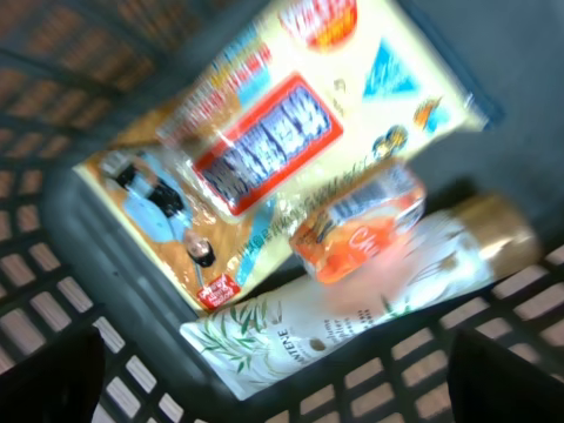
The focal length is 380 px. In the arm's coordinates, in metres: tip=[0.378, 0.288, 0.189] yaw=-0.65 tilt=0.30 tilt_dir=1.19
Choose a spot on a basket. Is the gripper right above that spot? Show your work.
Basket: at (28, 76)
Spot straight below the gripper: (285, 231)
Gap right in the picture ≈ -0.114 m
Gap up in the picture ≈ 0.080 m
Picture right, in the arm's axes = (cos(yaw), sin(yaw)) = (cos(-0.65), sin(-0.65)) = (0.796, -0.605)
Picture up, in the arm's axes = (-sin(yaw), cos(yaw)) = (0.605, 0.796)
Move = gap right × picture right + gap up × picture up = -0.114 × (0.796, -0.605) + 0.080 × (0.605, 0.796) = (-0.042, 0.133) m
New position = tip + move = (0.378, 0.288) + (-0.042, 0.133) = (0.336, 0.421) m
Distance to move = √((-0.042)² + 0.133²) = 0.139 m
Lined up (within 0.02 m)? 0.139 ≥ 0.02, so no
